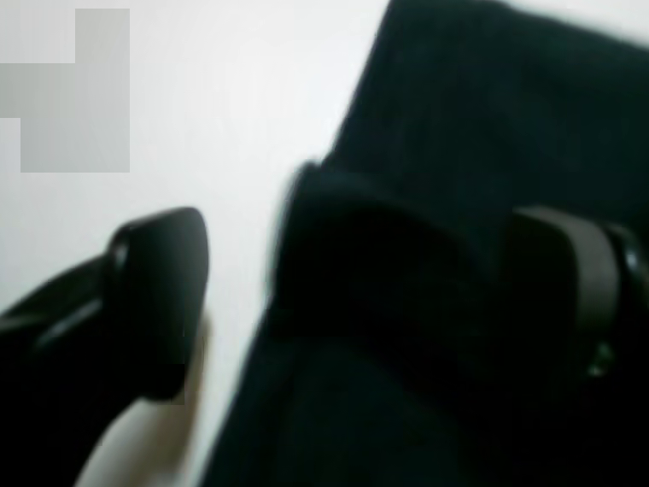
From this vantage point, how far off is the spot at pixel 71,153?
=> about 16.8 cm
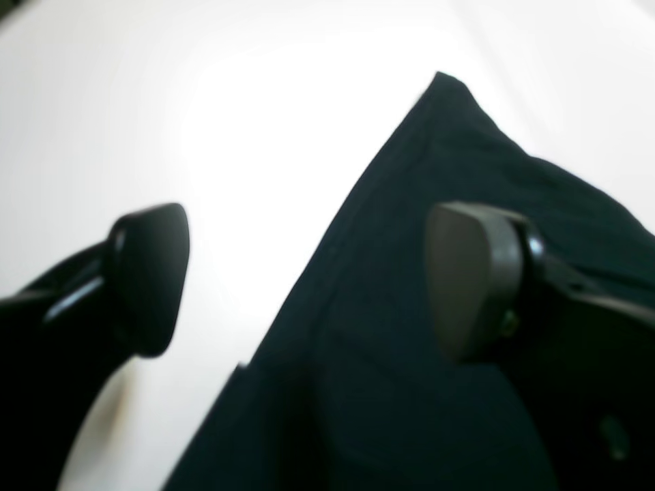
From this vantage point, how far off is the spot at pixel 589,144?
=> about 30.6 cm
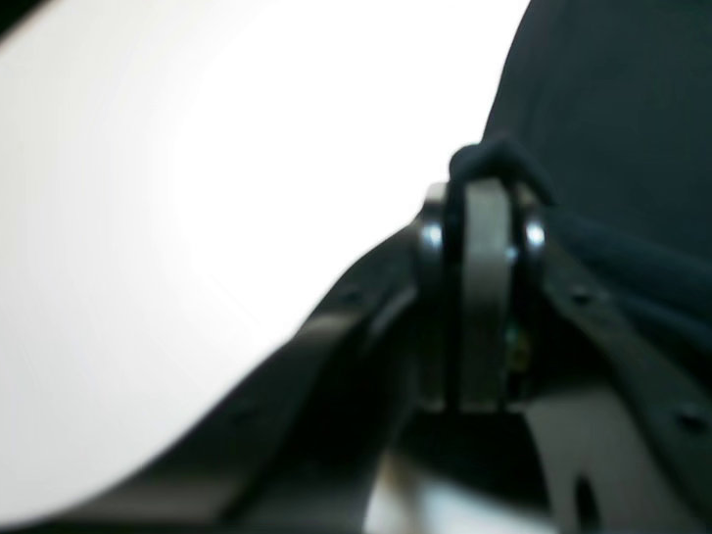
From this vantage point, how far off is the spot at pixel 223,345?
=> about 23.6 cm
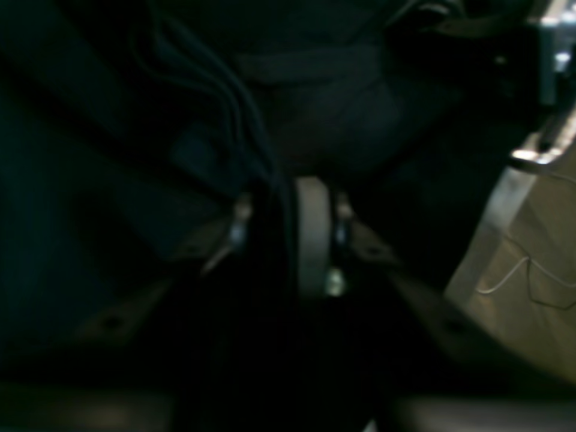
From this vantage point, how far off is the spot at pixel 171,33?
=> about 13.0 cm
